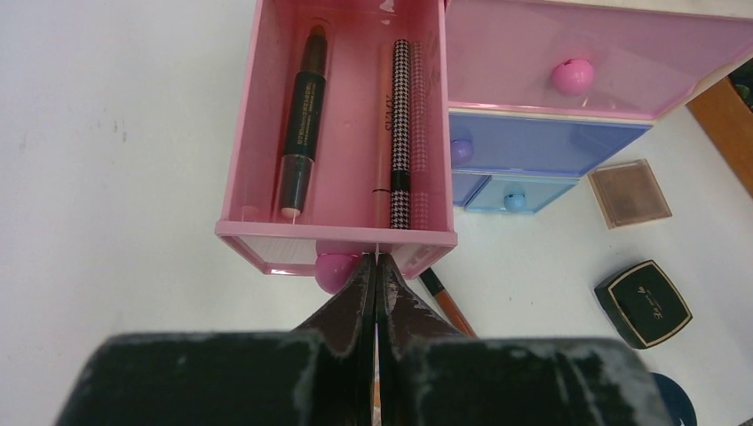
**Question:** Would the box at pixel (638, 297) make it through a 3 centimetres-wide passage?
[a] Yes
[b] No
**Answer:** [b] No

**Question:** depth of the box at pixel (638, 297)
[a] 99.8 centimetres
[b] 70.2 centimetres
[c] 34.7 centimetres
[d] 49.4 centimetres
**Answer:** [c] 34.7 centimetres

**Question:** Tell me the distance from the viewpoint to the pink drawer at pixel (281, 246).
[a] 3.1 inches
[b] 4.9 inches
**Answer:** [b] 4.9 inches

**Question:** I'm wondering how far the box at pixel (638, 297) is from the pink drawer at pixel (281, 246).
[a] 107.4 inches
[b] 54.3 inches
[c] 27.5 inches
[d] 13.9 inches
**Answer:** [d] 13.9 inches

